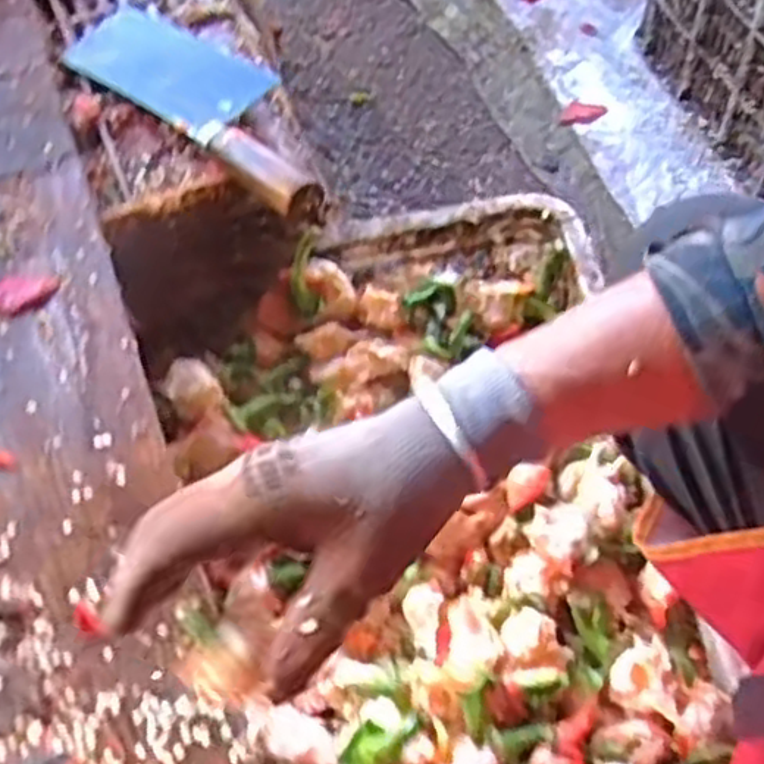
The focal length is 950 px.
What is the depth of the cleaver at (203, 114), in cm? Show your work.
Endpoints: (68, 46), (319, 220)
True span ≈ 21.2 cm
Span in the image = √((319 − 68)² + (220 − 46)²) = 305 px
Depth = focal length × true span ÷ span in the image = 950 × 21.2 ÷ 305 = 66.0 cm
